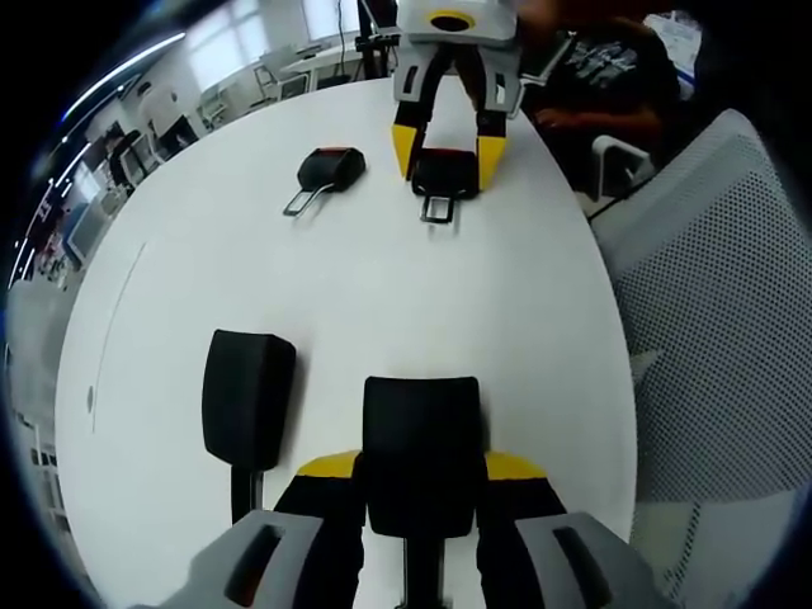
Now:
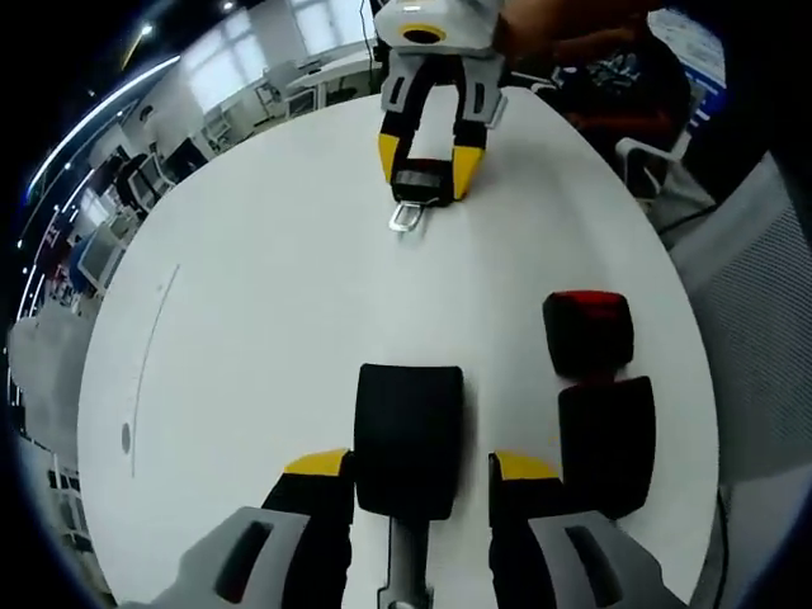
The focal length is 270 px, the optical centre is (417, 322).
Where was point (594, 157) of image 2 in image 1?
[533, 142]
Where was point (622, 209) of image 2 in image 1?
[544, 192]
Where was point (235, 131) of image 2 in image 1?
[230, 111]
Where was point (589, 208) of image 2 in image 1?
[498, 190]
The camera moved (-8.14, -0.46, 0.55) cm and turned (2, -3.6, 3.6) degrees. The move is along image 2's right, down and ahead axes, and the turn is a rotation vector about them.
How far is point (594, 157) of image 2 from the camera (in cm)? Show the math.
Match in image 1: (533, 142)
Lens distortion: too large to triangulate
Depth by eye ≈ 23.0 cm
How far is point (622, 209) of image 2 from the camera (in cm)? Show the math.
Match in image 1: (544, 192)
Lens distortion: too large to triangulate
Depth by eye ≈ 18.8 cm
